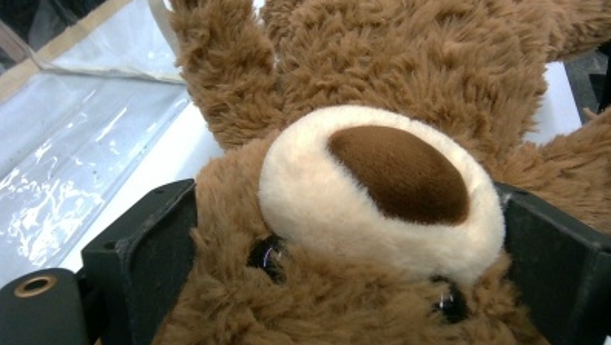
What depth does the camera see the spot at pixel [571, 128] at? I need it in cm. 23.1 cm
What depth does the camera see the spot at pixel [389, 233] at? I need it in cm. 7.8 cm
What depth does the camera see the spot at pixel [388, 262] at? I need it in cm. 7.9 cm
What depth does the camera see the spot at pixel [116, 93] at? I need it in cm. 31.4 cm
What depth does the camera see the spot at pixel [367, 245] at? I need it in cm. 7.9 cm
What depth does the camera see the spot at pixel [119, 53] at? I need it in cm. 35.6 cm
